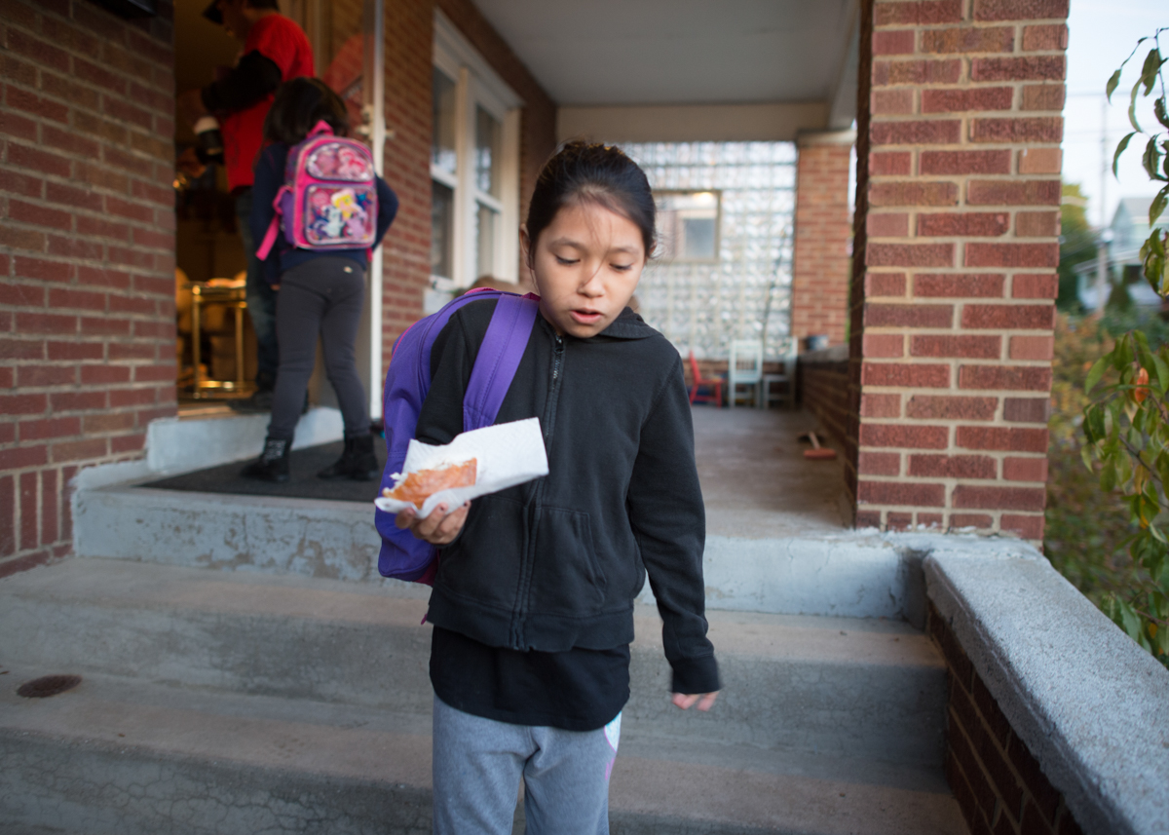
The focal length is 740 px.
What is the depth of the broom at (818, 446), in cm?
409.4
